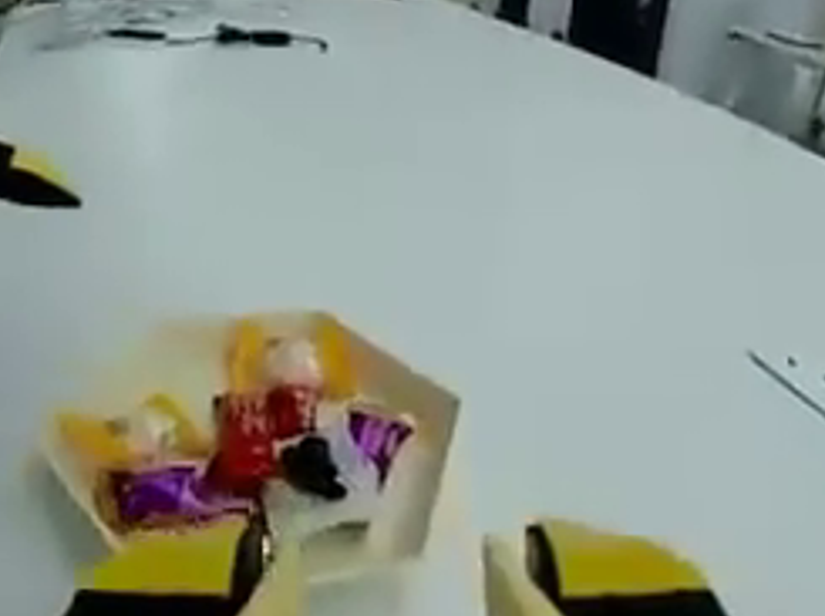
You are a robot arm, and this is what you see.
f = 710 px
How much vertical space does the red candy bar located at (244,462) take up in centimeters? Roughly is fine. about 4 centimeters
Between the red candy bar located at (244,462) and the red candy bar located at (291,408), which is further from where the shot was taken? the red candy bar located at (291,408)
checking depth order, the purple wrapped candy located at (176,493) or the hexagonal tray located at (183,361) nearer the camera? the purple wrapped candy
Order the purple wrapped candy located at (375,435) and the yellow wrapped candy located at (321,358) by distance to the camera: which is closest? the purple wrapped candy
